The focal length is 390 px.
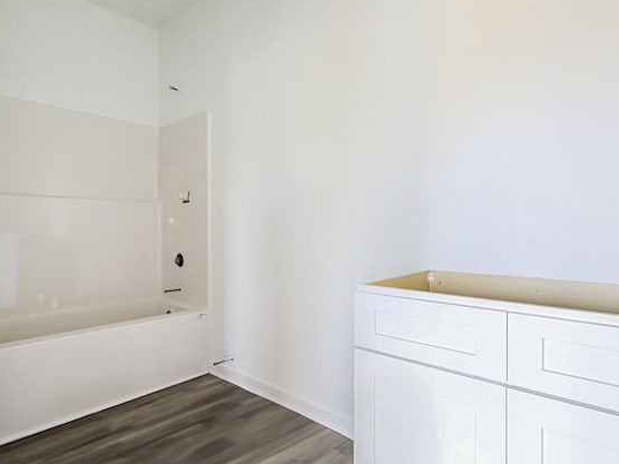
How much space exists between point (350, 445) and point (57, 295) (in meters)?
2.41

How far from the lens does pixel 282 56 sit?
7.99ft

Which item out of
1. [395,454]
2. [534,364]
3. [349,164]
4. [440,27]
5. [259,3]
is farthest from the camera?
[259,3]

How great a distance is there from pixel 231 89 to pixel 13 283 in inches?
80.4

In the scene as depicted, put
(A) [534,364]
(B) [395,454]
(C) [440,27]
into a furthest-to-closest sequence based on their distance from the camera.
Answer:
(C) [440,27] → (B) [395,454] → (A) [534,364]

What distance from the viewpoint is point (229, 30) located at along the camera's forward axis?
9.28ft

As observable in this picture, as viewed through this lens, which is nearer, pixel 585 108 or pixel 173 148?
pixel 585 108

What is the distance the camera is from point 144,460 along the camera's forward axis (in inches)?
72.2

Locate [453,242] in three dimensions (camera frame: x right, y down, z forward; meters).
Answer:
(0.64, 0.05, 1.71)

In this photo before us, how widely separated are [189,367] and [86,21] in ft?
9.24

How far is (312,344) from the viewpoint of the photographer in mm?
2281

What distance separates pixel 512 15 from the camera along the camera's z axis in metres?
1.56

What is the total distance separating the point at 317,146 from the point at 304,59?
53 centimetres

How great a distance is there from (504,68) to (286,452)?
2.00 meters

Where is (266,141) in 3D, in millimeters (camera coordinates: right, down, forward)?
(-276, -579, 2535)

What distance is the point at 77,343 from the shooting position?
2.31 metres

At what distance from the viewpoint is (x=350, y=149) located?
209 centimetres

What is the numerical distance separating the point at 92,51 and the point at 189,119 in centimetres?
93

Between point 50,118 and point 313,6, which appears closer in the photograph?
point 313,6

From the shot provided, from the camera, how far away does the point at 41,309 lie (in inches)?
113

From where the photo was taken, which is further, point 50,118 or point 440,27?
point 50,118

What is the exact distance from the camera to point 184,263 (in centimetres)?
324

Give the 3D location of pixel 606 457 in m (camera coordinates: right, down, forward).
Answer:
(0.71, 0.54, 0.91)
